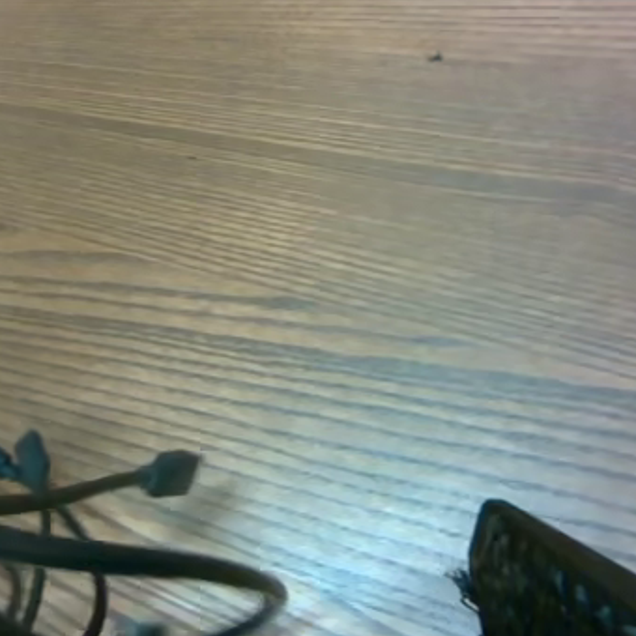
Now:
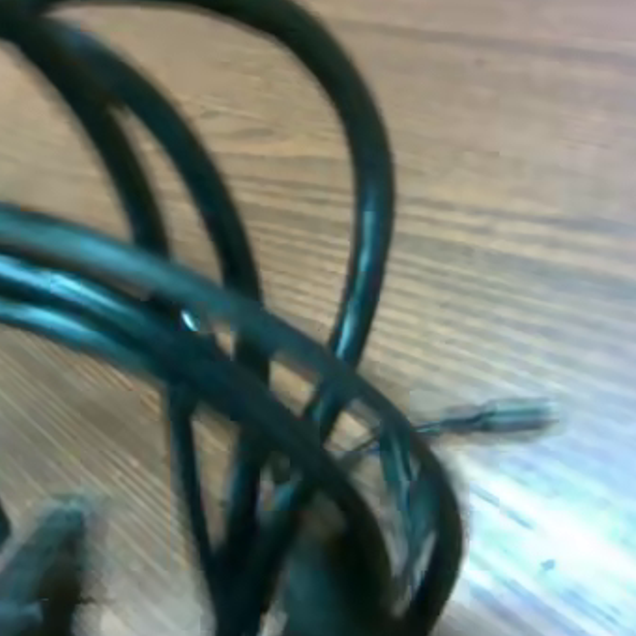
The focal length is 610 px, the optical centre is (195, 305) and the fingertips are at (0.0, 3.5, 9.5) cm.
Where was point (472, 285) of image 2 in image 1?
[197, 364]
